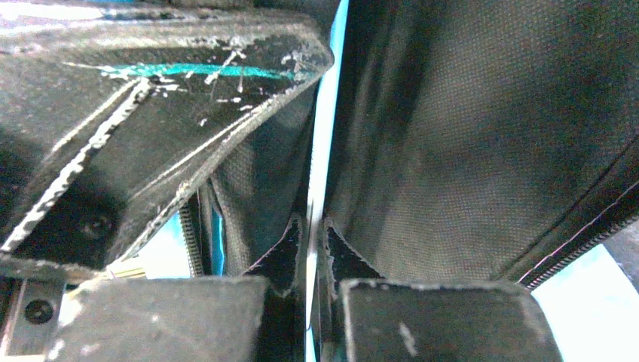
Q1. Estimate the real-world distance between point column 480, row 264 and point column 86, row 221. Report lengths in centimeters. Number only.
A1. 14

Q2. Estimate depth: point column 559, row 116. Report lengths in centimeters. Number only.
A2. 11

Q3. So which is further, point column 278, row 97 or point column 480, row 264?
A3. point column 480, row 264

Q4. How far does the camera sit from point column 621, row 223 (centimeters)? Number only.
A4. 10

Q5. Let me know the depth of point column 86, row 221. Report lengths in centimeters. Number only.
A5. 8

